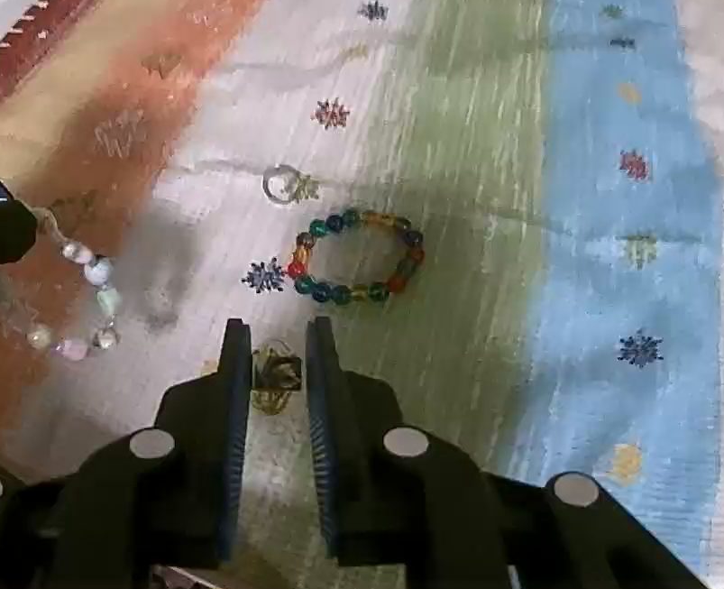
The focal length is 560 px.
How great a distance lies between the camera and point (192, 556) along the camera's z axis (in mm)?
70

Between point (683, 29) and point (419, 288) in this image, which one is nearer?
point (419, 288)

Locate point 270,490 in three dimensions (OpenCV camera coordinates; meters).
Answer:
(-0.038, 0.087, 0.231)

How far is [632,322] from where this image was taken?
25.5cm

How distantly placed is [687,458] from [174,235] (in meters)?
0.29

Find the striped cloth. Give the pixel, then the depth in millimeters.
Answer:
(598,181), 296 millimeters

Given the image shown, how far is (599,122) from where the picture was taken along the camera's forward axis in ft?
1.04

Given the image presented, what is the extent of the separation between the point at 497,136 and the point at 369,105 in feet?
0.27

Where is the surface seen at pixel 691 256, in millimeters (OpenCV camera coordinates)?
(184, -13, 268)

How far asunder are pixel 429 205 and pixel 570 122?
0.11 metres

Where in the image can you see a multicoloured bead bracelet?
(359, 258)

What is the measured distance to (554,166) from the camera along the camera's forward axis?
11.92 inches

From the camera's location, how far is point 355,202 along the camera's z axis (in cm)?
29.9

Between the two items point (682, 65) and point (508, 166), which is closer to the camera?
point (508, 166)

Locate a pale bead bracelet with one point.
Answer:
(79, 294)

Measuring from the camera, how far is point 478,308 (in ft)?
0.88

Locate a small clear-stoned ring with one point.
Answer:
(282, 186)

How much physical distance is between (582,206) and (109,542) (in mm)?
287

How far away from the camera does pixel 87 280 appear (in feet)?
0.90

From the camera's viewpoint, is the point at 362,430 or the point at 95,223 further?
the point at 95,223

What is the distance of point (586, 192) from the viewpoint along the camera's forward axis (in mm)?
293
